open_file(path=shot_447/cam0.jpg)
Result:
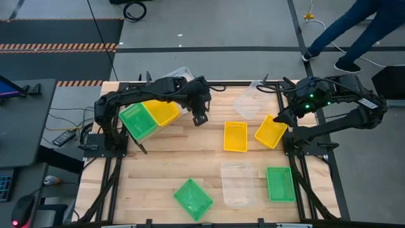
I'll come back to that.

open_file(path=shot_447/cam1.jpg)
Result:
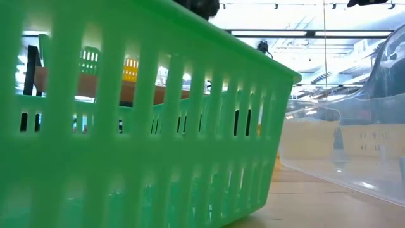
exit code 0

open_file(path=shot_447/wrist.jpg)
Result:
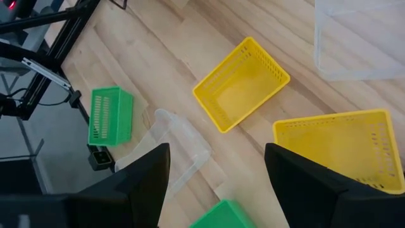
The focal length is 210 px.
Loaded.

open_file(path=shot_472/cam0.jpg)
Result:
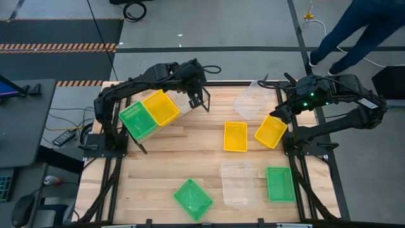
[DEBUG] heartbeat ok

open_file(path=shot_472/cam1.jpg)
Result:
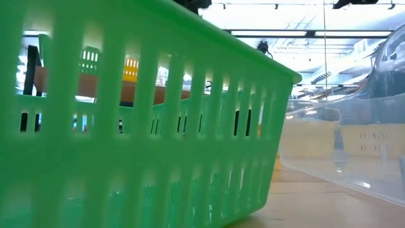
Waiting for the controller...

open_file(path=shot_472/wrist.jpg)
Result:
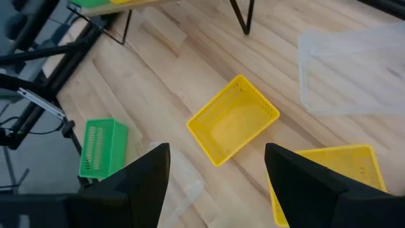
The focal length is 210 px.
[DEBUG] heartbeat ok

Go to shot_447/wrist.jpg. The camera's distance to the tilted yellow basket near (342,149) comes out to 34 centimetres.
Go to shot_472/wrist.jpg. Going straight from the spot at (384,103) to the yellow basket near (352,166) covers 12 centimetres.
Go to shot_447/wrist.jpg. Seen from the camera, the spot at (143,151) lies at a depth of 54 centimetres.
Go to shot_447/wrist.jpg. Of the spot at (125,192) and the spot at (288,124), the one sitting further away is the spot at (288,124).
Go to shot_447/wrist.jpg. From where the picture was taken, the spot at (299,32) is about 39 centimetres away.
